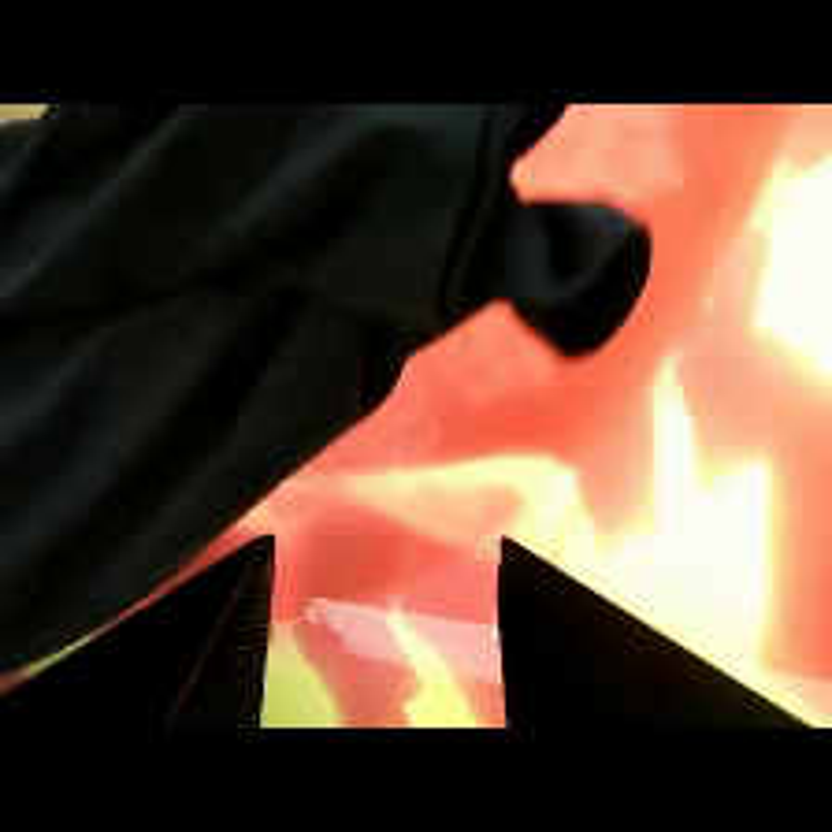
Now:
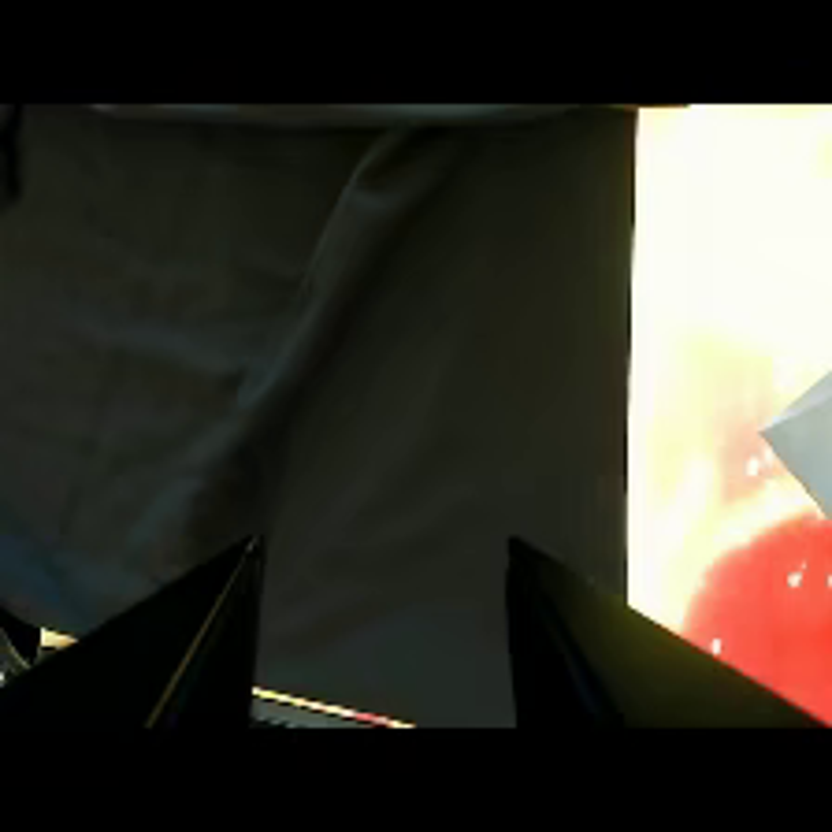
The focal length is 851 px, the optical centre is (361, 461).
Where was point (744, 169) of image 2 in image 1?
out of view
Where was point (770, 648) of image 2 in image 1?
out of view
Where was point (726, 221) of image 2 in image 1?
out of view
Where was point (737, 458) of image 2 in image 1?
out of view
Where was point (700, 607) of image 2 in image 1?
out of view
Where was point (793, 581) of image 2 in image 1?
out of view
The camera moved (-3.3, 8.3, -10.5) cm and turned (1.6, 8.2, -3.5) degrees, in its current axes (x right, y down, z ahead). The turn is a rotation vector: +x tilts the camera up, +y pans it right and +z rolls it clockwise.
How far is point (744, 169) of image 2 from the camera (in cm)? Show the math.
Same point in image 1: out of view, so can't triangulate
Estimated depth ~ 34.9 cm
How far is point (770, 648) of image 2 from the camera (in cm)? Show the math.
Same point in image 1: out of view, so can't triangulate
Estimated depth ~ 35.2 cm
